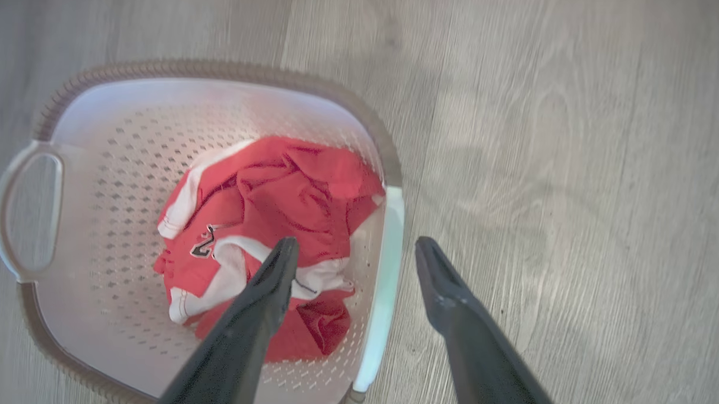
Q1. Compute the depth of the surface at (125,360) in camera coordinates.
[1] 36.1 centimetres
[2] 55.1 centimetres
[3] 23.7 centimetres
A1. 3

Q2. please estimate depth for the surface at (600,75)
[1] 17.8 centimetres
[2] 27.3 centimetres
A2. 2

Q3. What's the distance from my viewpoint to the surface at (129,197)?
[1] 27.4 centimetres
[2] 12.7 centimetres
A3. 1

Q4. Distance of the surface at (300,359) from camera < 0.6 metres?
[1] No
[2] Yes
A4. 2

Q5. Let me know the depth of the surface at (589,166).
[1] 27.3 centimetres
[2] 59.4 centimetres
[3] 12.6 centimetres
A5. 1

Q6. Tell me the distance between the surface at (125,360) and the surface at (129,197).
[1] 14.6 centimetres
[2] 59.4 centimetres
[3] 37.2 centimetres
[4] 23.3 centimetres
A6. 1

